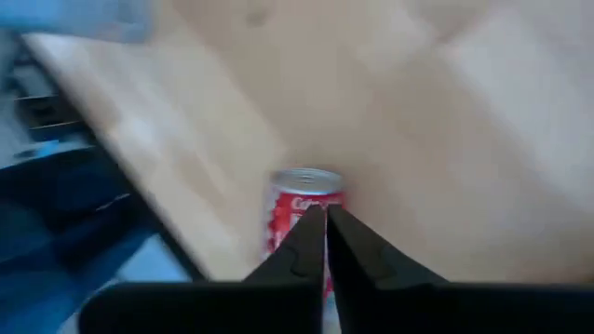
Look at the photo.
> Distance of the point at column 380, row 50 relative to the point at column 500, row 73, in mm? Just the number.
79
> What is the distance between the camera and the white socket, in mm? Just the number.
not in view
